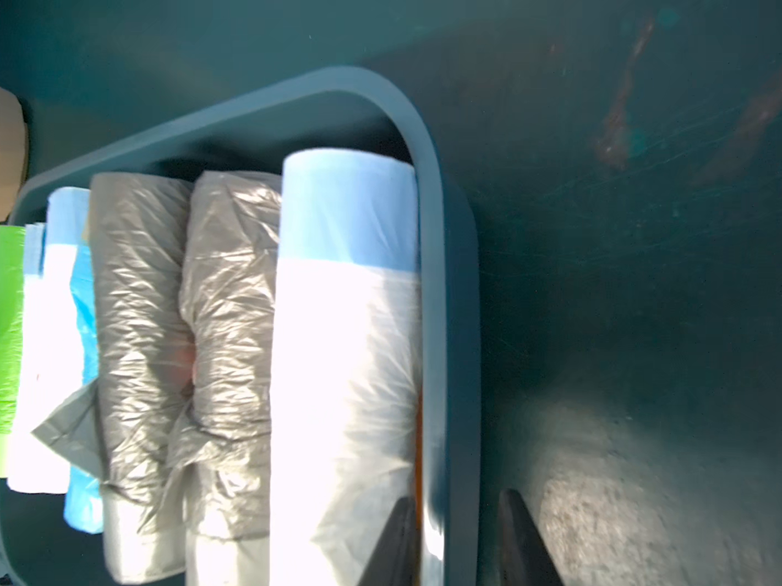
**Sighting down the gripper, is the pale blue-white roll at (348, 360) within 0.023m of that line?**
No

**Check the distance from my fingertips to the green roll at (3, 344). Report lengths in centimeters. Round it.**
31cm

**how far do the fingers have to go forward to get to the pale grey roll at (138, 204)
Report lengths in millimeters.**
86mm

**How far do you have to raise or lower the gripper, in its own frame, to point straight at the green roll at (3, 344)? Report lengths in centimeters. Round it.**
Down 3cm

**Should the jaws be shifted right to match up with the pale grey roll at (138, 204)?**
No

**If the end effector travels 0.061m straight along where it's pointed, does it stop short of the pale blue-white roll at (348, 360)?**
No

